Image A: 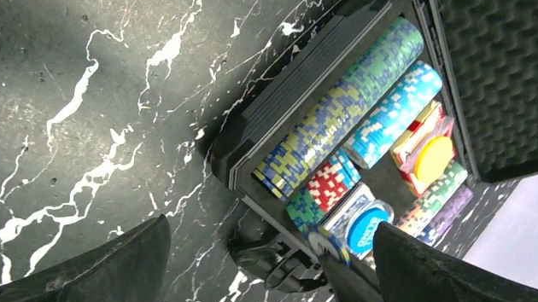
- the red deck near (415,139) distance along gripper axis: 17.5 cm
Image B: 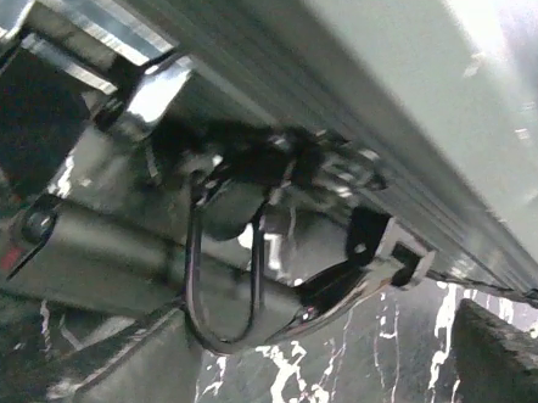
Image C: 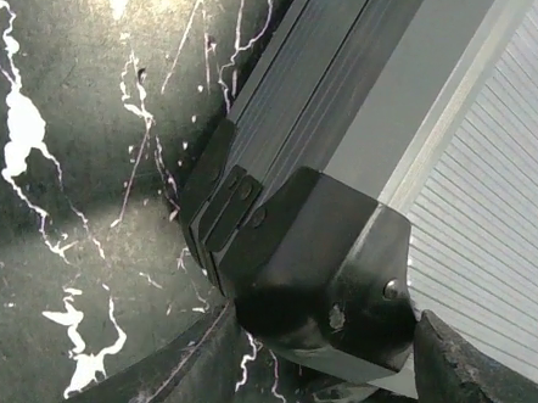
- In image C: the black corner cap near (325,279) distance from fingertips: 2.1 cm
